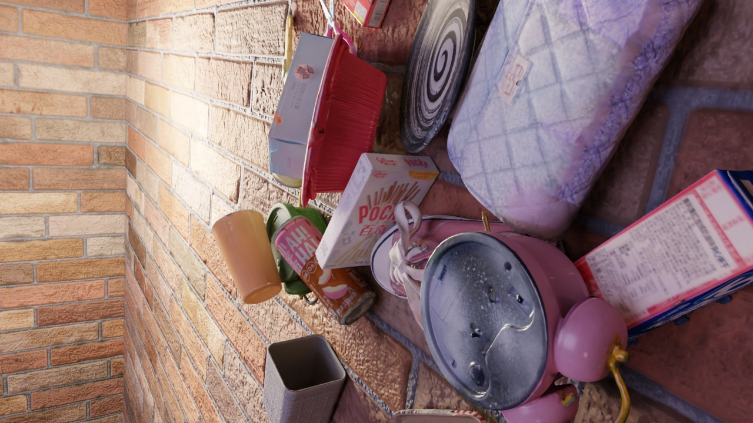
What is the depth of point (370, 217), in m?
0.578
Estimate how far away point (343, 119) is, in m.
0.566
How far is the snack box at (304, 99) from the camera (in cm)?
66.4
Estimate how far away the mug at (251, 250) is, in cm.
78.4
